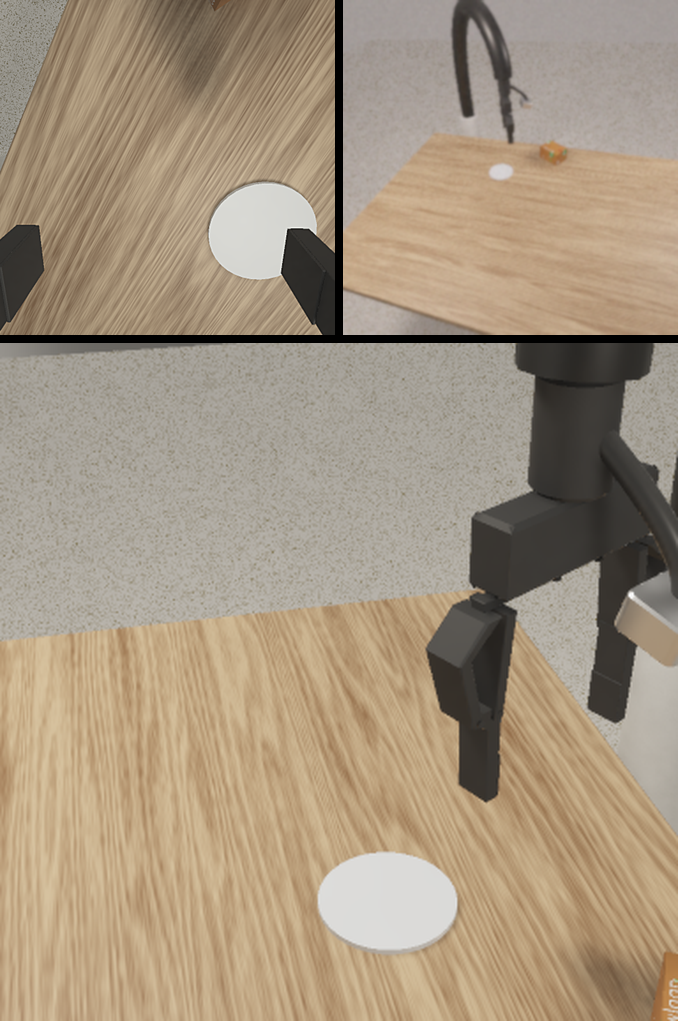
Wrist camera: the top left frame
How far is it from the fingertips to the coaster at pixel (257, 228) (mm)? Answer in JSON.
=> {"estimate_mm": 140}
